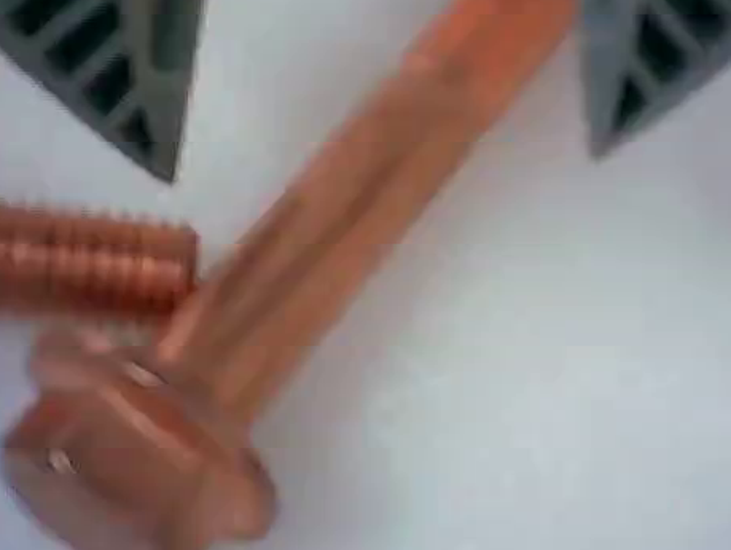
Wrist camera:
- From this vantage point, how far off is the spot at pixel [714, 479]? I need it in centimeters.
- approximately 14.3 centimeters
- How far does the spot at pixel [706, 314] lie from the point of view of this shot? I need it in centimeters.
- approximately 13.0 centimeters
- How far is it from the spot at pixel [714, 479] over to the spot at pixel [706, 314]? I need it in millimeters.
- approximately 36 millimeters
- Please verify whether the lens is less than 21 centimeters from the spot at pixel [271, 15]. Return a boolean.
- true
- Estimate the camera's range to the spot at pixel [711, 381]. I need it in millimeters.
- approximately 135 millimeters
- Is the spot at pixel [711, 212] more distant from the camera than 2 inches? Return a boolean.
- true
